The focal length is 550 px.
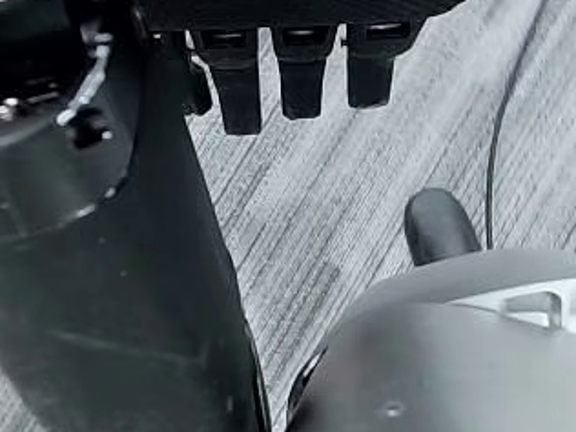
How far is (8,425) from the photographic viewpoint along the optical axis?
60.6 cm

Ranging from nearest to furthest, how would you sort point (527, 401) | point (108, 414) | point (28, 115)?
point (28, 115), point (108, 414), point (527, 401)

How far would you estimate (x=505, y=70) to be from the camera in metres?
0.583

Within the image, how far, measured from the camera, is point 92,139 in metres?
0.059

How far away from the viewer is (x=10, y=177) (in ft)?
0.186

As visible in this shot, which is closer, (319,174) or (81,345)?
(81,345)

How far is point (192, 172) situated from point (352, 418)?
0.052m

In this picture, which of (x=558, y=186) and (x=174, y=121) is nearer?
(x=174, y=121)

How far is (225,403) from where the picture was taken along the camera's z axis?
0.087m

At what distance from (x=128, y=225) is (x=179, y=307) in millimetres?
16

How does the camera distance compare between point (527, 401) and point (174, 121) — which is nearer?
point (174, 121)

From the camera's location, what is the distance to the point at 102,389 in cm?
7.8

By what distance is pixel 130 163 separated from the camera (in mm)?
63

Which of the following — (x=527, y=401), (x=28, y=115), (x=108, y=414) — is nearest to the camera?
(x=28, y=115)

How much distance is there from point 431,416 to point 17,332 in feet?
0.223

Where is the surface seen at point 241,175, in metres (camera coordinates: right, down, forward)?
(-0.052, -0.045, 0.608)

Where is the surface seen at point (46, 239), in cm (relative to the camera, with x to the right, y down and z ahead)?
(-2.8, 0.3, 6.2)

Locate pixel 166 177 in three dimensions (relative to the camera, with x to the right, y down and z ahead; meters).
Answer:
(-0.016, -0.005, 0.069)

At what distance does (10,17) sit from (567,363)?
11.8cm

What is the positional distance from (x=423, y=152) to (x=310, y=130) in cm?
12.2

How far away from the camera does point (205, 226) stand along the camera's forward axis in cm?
7.9

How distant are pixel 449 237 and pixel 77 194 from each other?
1.738 ft

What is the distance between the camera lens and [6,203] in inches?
2.30
